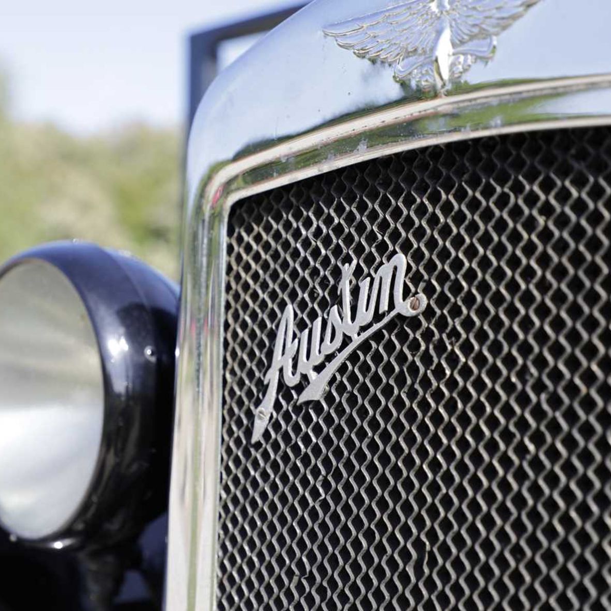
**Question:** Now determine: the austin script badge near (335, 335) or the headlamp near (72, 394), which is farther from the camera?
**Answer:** the headlamp

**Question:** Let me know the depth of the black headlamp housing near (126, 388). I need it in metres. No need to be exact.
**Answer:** approximately 1.02 m

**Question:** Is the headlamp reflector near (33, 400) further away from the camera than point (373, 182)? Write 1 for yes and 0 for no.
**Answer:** 1

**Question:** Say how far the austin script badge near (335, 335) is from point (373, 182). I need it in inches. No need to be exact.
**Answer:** approximately 4 in

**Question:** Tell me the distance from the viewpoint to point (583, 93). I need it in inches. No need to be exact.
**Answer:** approximately 33 in

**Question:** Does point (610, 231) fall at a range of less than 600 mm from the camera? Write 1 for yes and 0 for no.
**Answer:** 0

